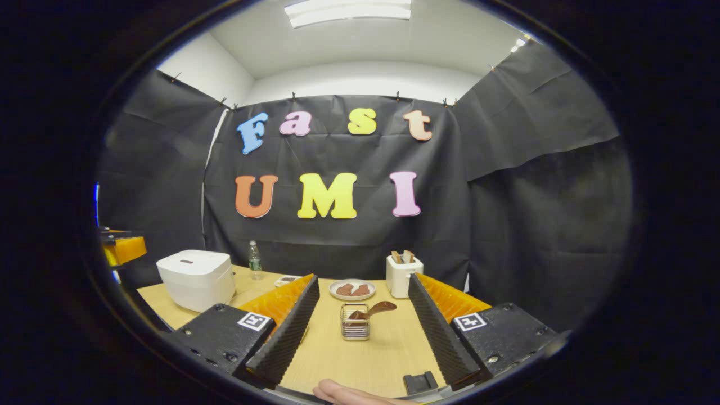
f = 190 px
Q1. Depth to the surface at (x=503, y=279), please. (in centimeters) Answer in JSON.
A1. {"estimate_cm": 64.8}

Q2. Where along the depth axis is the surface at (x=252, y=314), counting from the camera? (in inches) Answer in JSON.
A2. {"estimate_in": 2.6}

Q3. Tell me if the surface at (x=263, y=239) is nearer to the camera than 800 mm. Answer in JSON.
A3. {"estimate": false}

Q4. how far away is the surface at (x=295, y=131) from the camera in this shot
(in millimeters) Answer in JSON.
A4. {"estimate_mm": 1110}

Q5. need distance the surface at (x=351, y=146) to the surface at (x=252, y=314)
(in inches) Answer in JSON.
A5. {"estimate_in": 46.1}

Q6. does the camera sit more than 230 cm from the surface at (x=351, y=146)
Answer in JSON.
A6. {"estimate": false}

